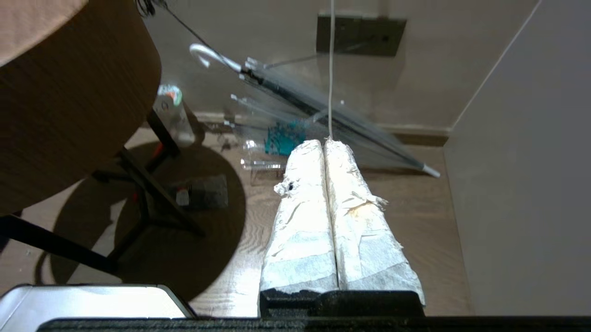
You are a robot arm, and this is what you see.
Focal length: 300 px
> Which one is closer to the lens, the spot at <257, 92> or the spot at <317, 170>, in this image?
Should be the spot at <317, 170>.
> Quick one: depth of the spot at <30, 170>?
I'd say 31.4 centimeters.
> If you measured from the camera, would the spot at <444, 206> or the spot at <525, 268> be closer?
The spot at <525, 268> sits closer.
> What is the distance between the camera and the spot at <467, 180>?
The depth is 75.4 centimeters.
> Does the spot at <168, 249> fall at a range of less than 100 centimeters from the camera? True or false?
true
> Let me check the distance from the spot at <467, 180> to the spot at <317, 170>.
The distance is about 78.1 centimeters.
